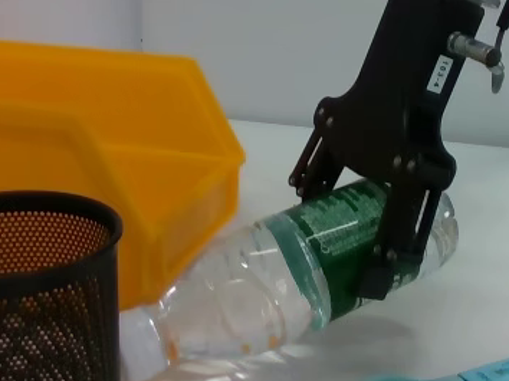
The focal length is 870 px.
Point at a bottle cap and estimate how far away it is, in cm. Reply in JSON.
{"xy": [144, 360], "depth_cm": 36.6}
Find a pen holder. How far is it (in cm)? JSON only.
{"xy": [0, 281], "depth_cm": 28.2}
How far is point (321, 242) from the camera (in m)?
0.400
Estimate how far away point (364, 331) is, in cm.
46.8
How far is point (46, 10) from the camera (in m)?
0.705
